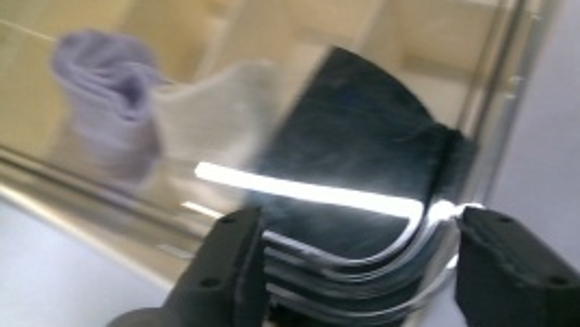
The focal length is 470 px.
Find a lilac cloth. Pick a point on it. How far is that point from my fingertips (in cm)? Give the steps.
Where the fingertips would meet: pixel (356, 241), depth: about 11.2 cm
Lilac cloth: pixel (104, 68), depth: about 17.2 cm
Forward = object depth - fingertip depth = 17.2 - 11.2 = 6.0 cm
Right of the fingertips: about -8.7 cm
Down from the fingertips: about -6.0 cm
Total distance = sqrt(forward^2 + right^2 + down^2) = sqrt(6.0^2 + (-8.7)^2 + (-6.0)^2) = 12.2 cm
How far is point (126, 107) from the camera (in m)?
0.168
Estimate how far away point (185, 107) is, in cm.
15.2
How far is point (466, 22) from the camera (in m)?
0.170
